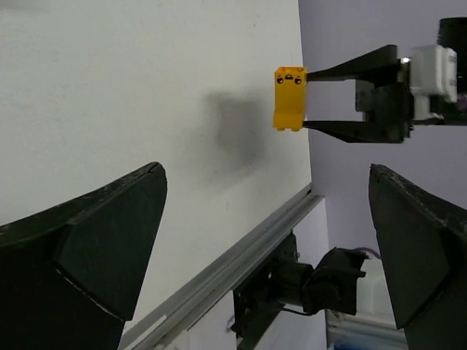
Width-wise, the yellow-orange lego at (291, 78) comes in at 32 mm.
